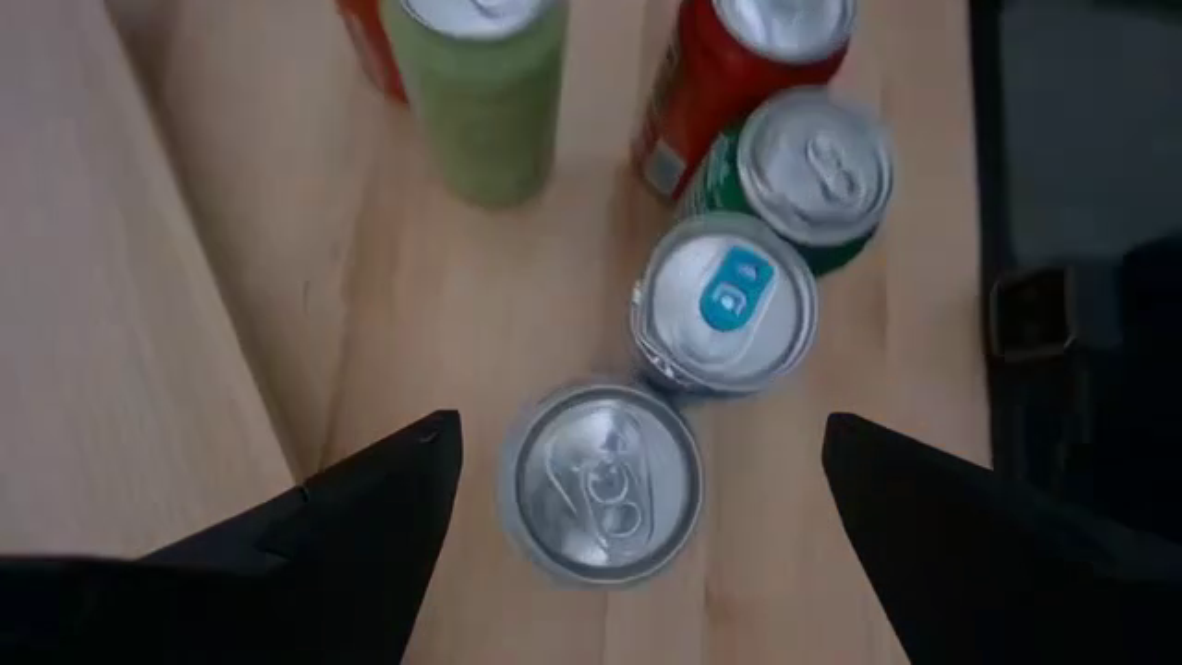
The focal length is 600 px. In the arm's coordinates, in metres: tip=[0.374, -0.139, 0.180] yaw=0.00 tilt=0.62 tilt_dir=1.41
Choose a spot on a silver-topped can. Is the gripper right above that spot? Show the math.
Silver-topped can: at (604, 484)
Spot straight below the gripper: (606, 463)
Gap right in the picture ≈ 0.000 m
Gap up in the picture ≈ -0.006 m
Picture right, in the arm's axes = (cos(yaw), sin(yaw)) = (cos(0.00), sin(0.00)) = (1.000, 0.000)
Picture up, in the arm's axes = (-sin(yaw), cos(yaw)) = (0.000, 1.000)
Move = gap right × picture right + gap up × picture up = 0.000 × (1.000, 0.000) + (-0.006) × (0.000, 1.000) = (0.000, -0.006) m
New position = tip + move = (0.374, -0.139) + (0.000, -0.006) = (0.374, -0.145) m
Length of the move = √(0.000² + (-0.006)²) = 0.006 m
Lined up (within 0.02 m)? 0.006 < 0.02, so yes
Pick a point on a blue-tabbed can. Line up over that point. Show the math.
Blue-tabbed can: at (726, 303)
Spot straight below the gripper: (606, 463)
Gap right in the picture ≈ 0.033 m
Gap up in the picture ≈ 0.044 m
Picture right, in the arm's axes = (cos(yaw), sin(yaw)) = (cos(0.00), sin(0.00)) = (1.000, 0.000)
Picture up, in the arm's axes = (-sin(yaw), cos(yaw)) = (0.000, 1.000)
Move = gap right × picture right + gap up × picture up = 0.033 × (1.000, 0.000) + 0.044 × (0.000, 1.000) = (0.033, 0.044) m
New position = tip + move = (0.374, -0.139) + (0.033, 0.044) = (0.407, -0.095) m
Length of the move = √(0.033² + 0.044²) = 0.055 m
Lined up already (within 0.02 m)? 0.055 ≥ 0.02, so no
